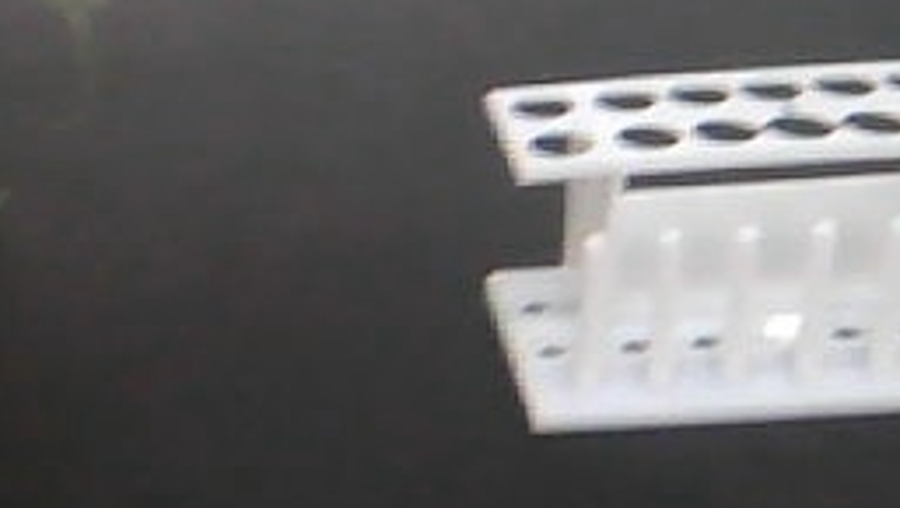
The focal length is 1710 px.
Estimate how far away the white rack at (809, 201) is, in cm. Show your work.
True span ≈ 13.4 cm
Edge pixels: (801, 69), (822, 415)
Span in pixels = √((822 - 801)² + (415 - 69)²) = 347 px
Depth = focal length · true span / span in pixels = 1710 · 13.4 / 347 = 66.0 cm
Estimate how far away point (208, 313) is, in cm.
71.4
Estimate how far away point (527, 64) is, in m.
0.920
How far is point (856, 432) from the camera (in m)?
0.620
